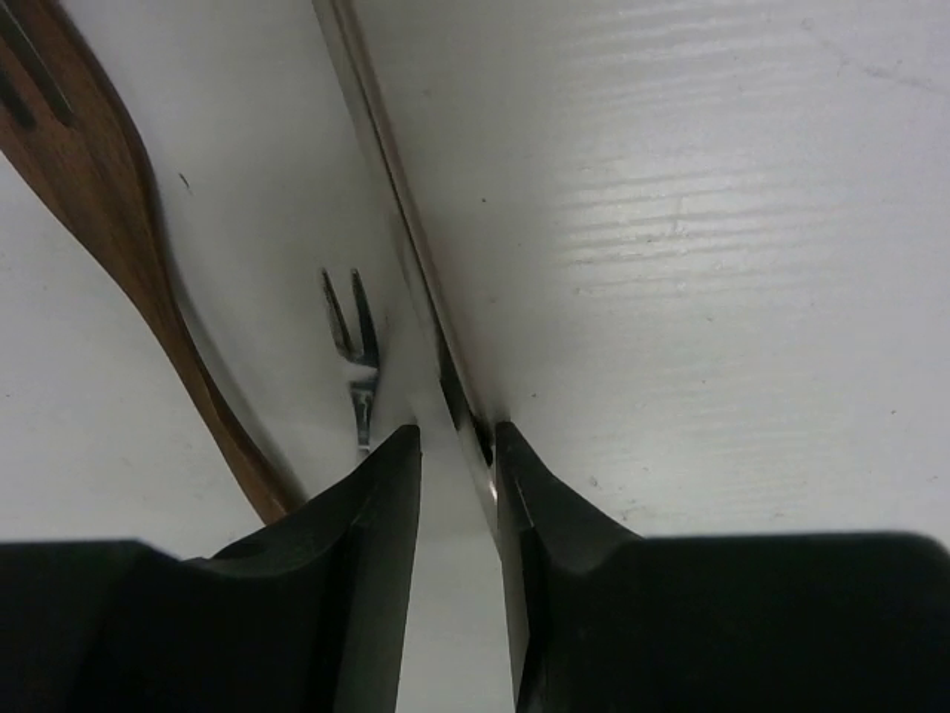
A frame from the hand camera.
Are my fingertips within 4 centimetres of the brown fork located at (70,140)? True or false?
false
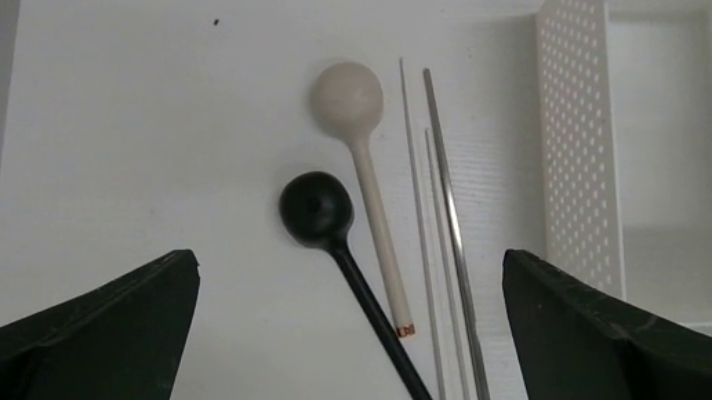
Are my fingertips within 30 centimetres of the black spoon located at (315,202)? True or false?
true
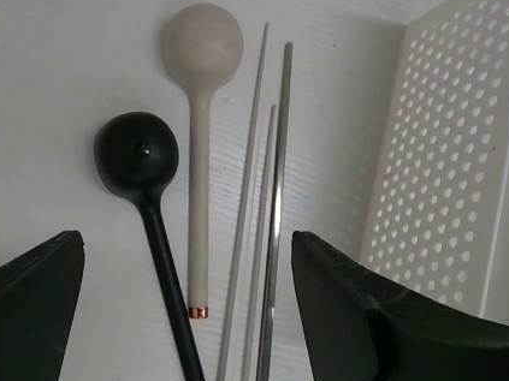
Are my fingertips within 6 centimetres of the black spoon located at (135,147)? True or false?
false
